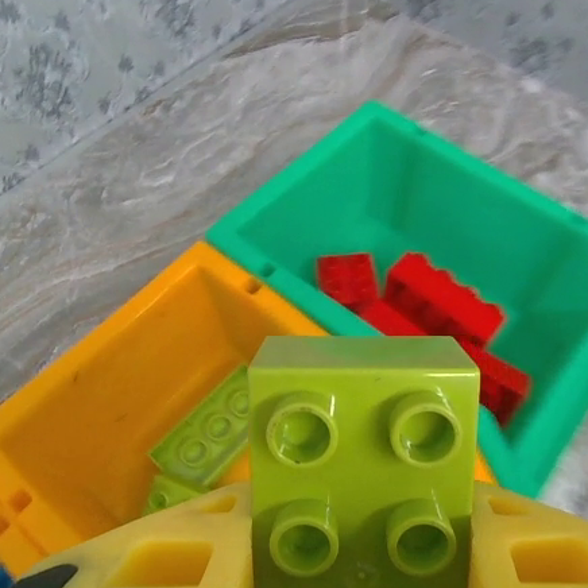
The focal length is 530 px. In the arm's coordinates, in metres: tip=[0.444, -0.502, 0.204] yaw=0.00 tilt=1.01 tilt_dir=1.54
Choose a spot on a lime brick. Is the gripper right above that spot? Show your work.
Lime brick: at (364, 422)
Going straight down, the gripper lands at: (359, 514)
Error right in the image ~ 0.000 m
Error up in the image ~ 0.006 m
Image right, in the arm's axes = (cos(yaw), sin(yaw)) = (cos(0.00), sin(0.00)) = (1.000, 0.000)
Image up, in the arm's axes = (-sin(yaw), cos(yaw)) = (0.000, 1.000)
Move = error right * image right + error up * image up = 0.000 * (1.000, 0.000) + 0.006 * (0.000, 1.000) = (0.000, 0.006) m
Goal = tip + move = (0.444, -0.502) + (0.000, 0.006) = (0.444, -0.496) m
Length of the move = sqrt(0.000**2 + 0.006**2) = 0.006 m
Lined up (within 0.02 m)? 0.006 < 0.02, so yes
